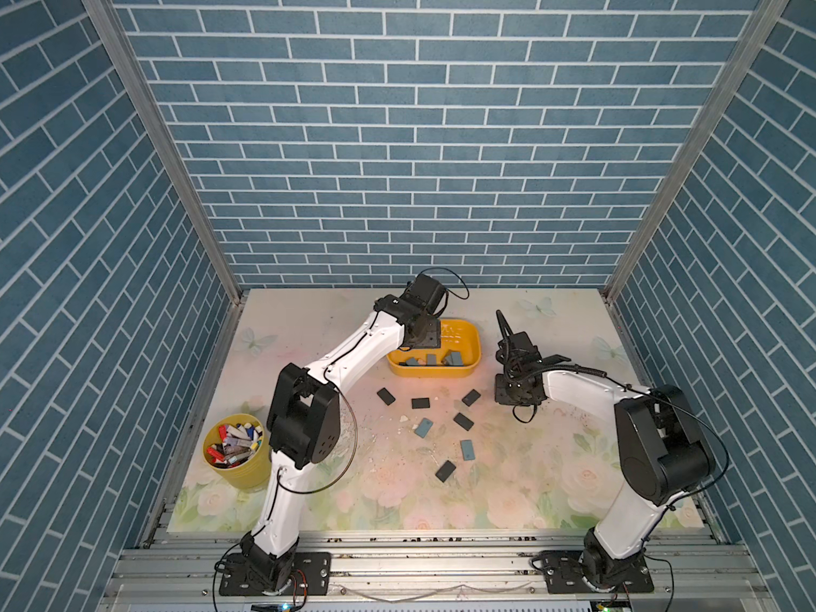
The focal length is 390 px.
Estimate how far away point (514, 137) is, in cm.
89.6
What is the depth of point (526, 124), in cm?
87.3
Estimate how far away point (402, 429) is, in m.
0.945
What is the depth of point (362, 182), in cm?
98.0
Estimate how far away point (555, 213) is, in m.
1.053
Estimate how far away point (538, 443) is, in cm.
92.5
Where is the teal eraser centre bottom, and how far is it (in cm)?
(468, 454), 90.1 cm
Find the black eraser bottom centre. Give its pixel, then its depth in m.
(442, 473), 0.874 m
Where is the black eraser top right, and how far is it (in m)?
(473, 396), 1.000 m
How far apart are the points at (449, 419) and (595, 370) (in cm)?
42.8
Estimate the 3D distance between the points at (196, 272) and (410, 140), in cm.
65.3
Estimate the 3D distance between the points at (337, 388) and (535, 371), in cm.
35.6
